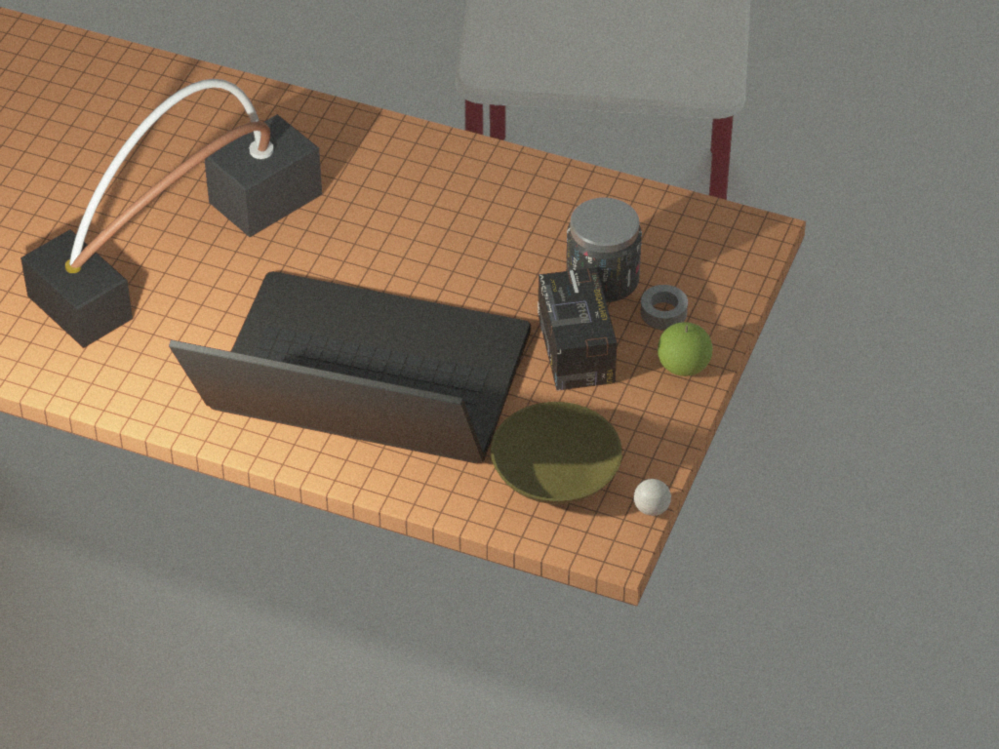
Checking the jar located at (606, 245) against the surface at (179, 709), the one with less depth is the jar located at (606, 245).
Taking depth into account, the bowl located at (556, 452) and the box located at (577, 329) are 0.14 metres apart.
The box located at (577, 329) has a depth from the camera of 3.14 metres.
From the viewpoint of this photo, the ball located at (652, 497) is 3.02 metres away.
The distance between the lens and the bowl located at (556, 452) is 3.10 metres.
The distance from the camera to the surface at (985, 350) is 4.50 metres.
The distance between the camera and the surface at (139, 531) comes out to 4.25 metres.
